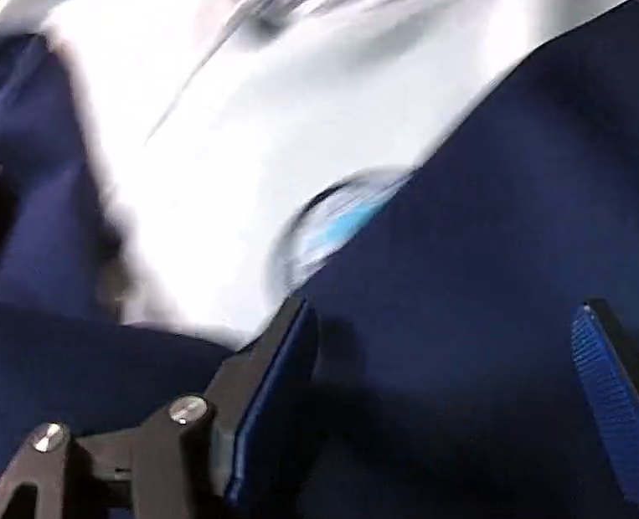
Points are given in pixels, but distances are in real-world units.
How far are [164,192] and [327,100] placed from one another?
69 millimetres

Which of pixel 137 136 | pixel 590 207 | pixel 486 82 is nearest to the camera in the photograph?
pixel 590 207

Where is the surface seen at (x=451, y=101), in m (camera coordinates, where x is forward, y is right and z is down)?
(0.172, 0.046, -0.056)

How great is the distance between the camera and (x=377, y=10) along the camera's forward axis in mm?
199

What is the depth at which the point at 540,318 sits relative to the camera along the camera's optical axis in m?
0.120

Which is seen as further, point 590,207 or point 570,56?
point 570,56

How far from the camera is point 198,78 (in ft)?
0.663

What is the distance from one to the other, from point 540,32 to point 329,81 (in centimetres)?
8.4

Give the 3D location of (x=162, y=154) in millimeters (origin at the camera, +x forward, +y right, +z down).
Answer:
(188, -61, -37)

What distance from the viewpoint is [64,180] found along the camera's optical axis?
0.179 m

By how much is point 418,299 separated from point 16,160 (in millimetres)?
166

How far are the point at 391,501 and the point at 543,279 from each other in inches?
2.69

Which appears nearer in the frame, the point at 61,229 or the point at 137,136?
the point at 61,229

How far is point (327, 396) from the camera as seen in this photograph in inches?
4.89

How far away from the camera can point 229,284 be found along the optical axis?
15.3cm

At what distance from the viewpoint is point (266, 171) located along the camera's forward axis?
175mm

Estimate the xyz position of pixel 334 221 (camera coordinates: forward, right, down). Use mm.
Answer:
(161, 5, -12)

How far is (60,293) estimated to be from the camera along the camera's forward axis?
15.4cm

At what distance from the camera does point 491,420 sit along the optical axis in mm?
114

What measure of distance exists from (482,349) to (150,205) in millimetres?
120

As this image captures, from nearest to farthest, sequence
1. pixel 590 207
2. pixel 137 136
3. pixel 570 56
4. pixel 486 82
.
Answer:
pixel 590 207, pixel 570 56, pixel 486 82, pixel 137 136

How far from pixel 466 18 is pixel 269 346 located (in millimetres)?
159

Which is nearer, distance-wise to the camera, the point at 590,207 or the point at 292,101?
the point at 590,207
